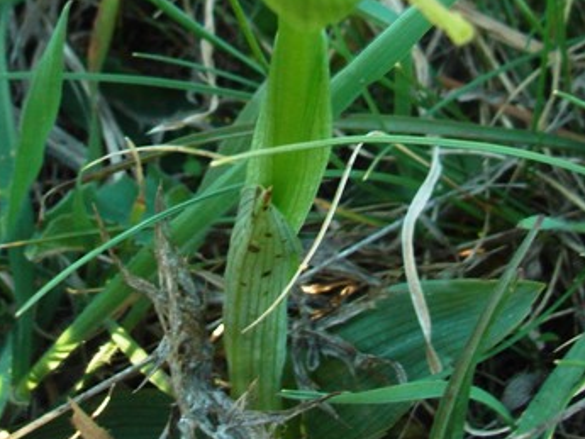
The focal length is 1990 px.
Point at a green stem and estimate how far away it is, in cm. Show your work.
Location: (275, 212)
Opposite edges: (245, 395), (306, 33)
Size in the image = √((306 - 245)² + (395 - 33)²) = 367 px
Actual size ≈ 3.0 cm
Distance = focal length × actual size / size in the image = 1990 × 3.0 / 367 = 16.3 cm
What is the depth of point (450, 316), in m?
0.181
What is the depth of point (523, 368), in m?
0.190
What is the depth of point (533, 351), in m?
0.188
